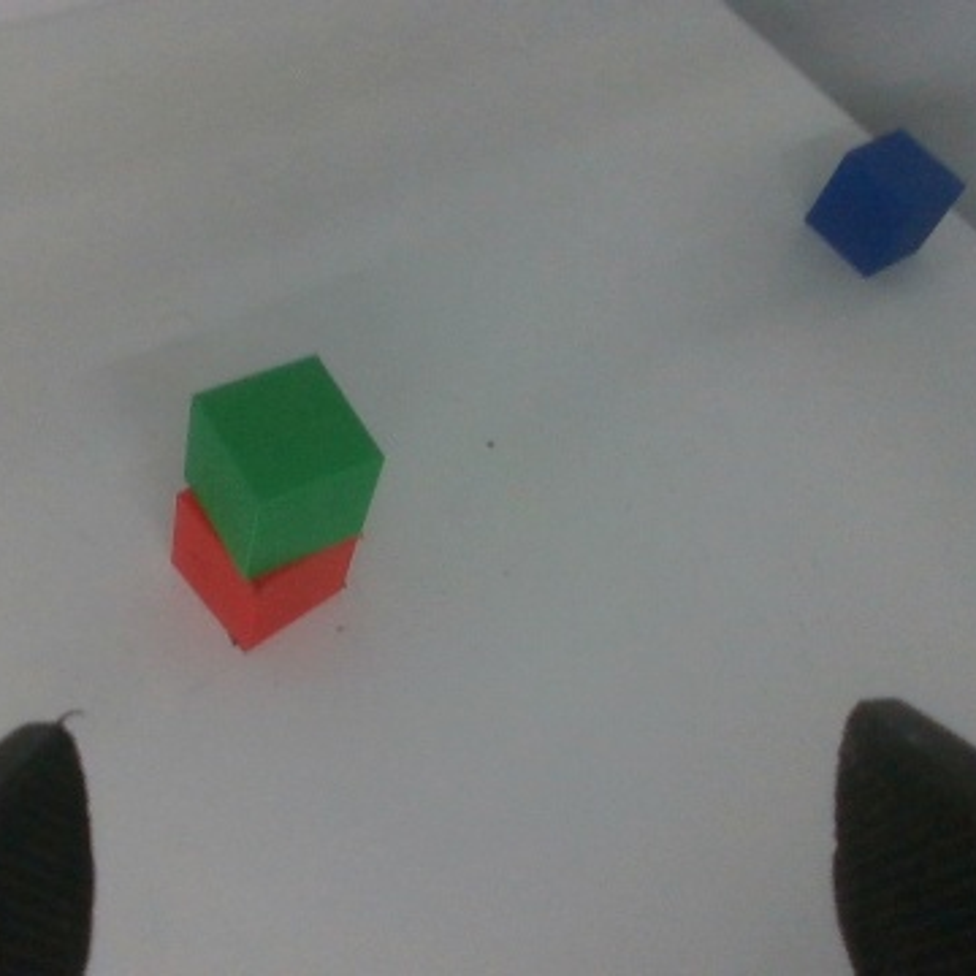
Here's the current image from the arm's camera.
[request] Would the green cube @ (286, 459) make it through a 1 inch-wide passage?
[reply] no
[request] How far would I have to move to get from the green cube @ (286, 459) to the red cube @ (261, 605) in a straight line? In inches, please.
[reply] 2.9
